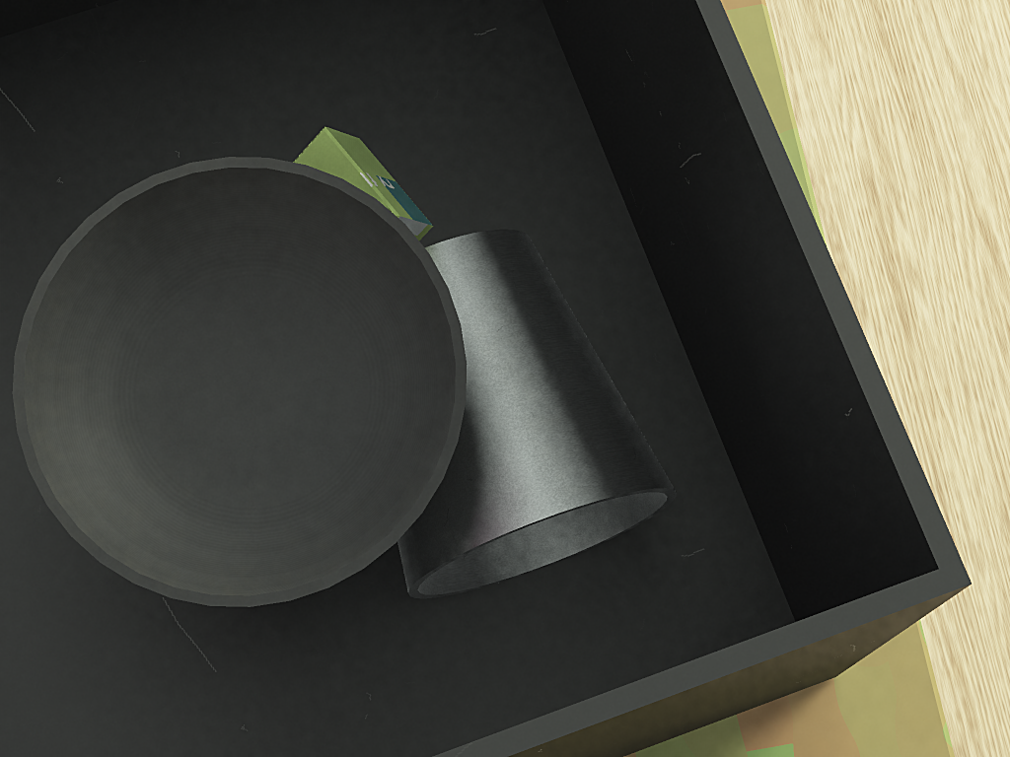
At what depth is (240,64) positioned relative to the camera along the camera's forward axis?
2.311 feet

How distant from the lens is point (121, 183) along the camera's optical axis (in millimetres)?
692

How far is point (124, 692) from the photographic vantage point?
0.65m

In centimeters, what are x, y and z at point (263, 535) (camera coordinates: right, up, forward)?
(-6.7, -4.4, 58.7)

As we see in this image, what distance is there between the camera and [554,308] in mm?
619

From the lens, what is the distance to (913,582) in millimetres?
496

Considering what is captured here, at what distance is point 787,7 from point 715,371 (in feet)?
3.16

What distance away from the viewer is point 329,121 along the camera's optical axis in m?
0.70

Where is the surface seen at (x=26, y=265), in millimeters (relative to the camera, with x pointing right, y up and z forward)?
(-156, 37, 683)

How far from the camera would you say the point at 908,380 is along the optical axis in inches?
58.59

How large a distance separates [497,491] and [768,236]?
10.7 centimetres

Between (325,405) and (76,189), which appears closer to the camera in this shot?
(325,405)

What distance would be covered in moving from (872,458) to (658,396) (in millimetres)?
165

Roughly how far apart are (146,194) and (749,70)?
0.558ft

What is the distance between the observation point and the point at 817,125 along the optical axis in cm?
153.8

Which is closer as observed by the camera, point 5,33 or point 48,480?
point 48,480

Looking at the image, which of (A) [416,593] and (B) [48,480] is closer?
(B) [48,480]

